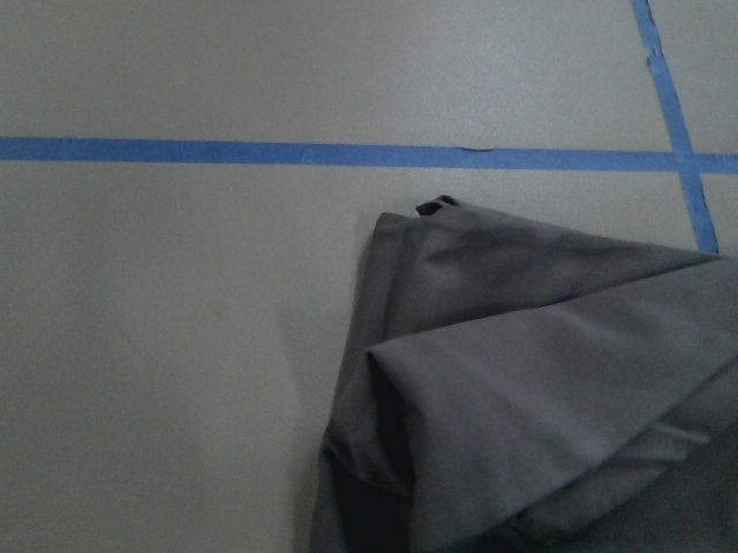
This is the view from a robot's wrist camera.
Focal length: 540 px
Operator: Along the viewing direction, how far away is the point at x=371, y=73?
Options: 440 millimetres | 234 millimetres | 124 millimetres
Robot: 234 millimetres
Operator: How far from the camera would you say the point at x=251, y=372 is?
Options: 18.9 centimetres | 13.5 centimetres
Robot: 18.9 centimetres
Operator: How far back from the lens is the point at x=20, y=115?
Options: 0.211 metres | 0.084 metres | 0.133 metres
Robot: 0.211 metres
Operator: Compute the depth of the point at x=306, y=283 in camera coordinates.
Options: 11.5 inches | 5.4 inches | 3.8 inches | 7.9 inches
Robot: 7.9 inches
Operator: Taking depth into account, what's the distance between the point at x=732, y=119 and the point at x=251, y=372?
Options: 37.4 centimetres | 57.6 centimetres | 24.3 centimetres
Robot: 24.3 centimetres
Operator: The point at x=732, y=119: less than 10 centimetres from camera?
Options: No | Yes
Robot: No
